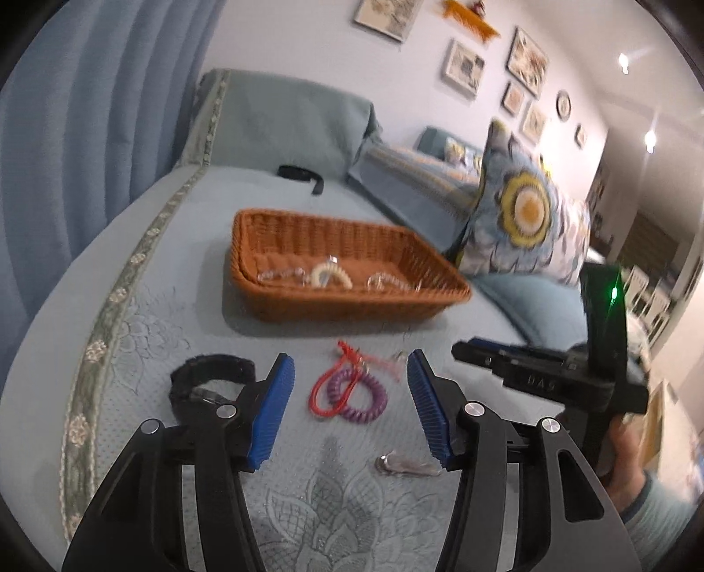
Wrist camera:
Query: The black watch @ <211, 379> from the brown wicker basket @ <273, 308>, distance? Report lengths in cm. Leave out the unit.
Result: 8.9
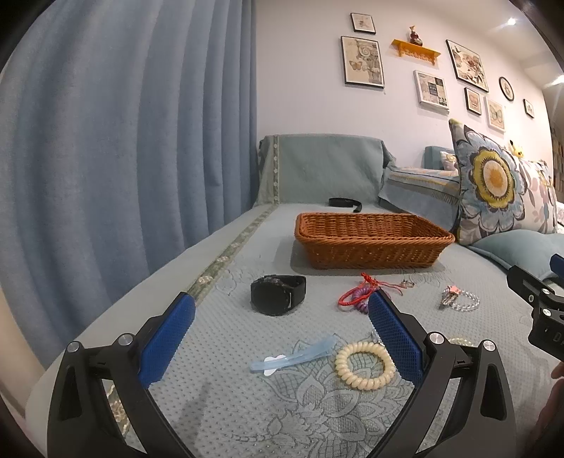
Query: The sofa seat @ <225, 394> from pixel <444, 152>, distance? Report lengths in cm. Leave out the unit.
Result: 168.4
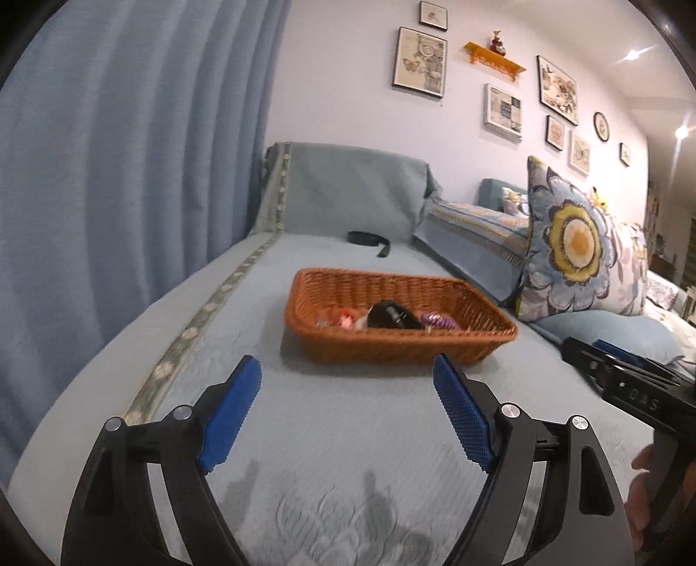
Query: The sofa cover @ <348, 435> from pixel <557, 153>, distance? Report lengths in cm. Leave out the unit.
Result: 218.0
